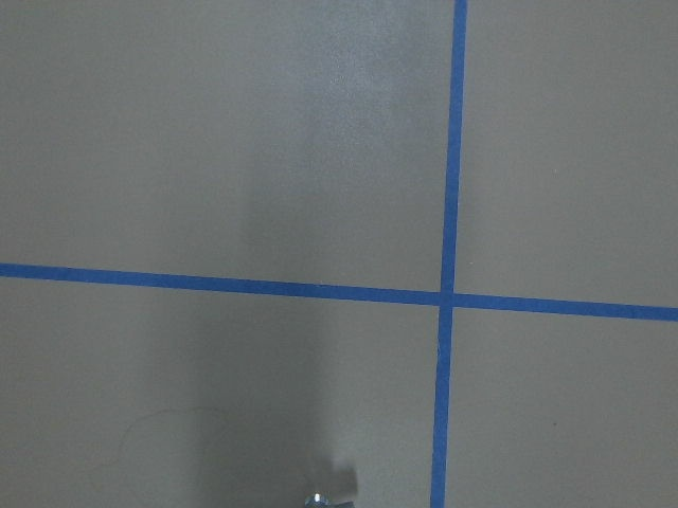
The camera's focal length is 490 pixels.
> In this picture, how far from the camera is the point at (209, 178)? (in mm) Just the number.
371
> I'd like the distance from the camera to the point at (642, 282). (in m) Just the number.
0.364
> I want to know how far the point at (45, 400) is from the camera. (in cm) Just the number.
35.4
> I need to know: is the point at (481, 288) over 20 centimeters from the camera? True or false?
true
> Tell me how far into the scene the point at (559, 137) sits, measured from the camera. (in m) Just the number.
0.374
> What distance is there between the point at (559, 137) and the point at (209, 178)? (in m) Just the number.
0.270
